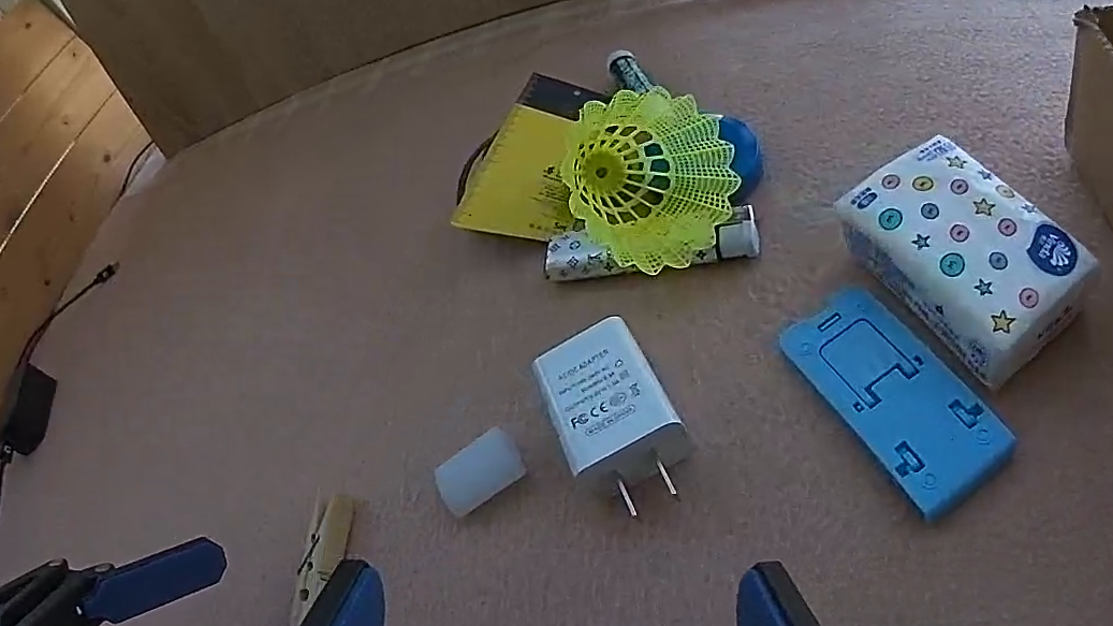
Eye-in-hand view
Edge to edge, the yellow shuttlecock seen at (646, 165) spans 6.2 centimeters.
